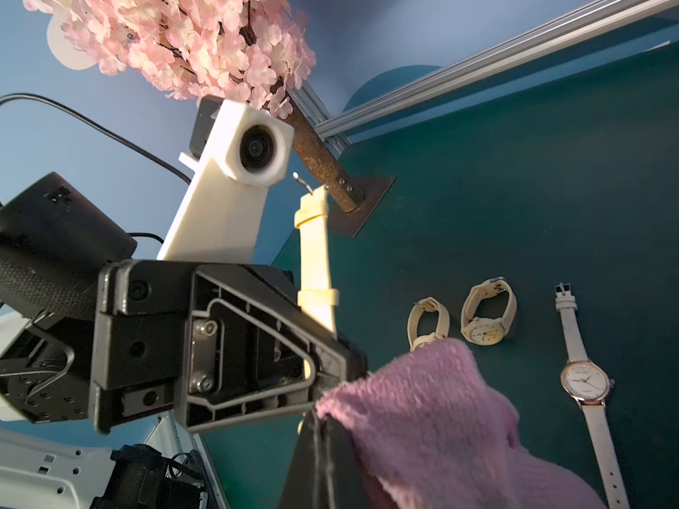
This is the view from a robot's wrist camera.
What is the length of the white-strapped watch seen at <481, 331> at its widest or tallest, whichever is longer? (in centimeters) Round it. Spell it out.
Seven centimetres
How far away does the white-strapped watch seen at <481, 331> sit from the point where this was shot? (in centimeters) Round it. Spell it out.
Thirty centimetres
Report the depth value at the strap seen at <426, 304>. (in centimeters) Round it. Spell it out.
Thirty-seven centimetres
